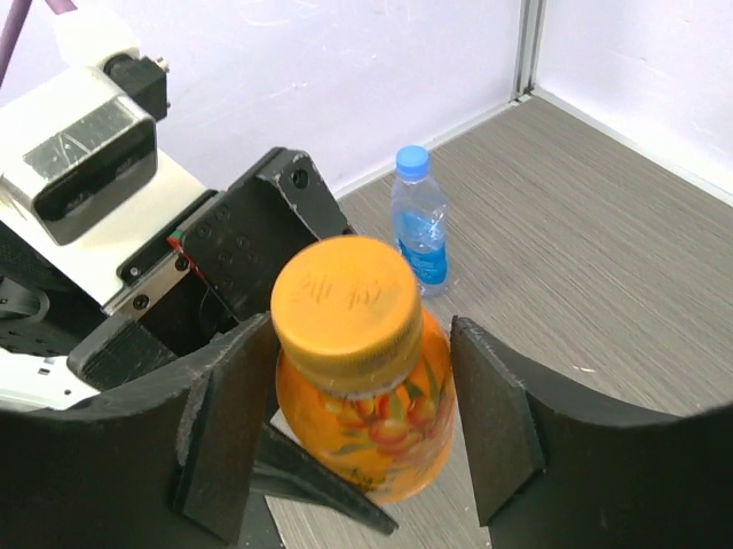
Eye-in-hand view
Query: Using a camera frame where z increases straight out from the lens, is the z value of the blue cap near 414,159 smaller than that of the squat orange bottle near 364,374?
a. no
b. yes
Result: a.
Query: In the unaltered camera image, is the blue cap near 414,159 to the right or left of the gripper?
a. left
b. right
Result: b.
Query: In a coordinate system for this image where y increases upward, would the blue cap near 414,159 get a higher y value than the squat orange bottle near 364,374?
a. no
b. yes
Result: b.
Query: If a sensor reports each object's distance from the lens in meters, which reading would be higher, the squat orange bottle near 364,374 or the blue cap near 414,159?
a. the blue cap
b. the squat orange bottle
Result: a.
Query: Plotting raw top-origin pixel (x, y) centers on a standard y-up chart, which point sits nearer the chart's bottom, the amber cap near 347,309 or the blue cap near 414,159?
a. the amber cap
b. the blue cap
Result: b.
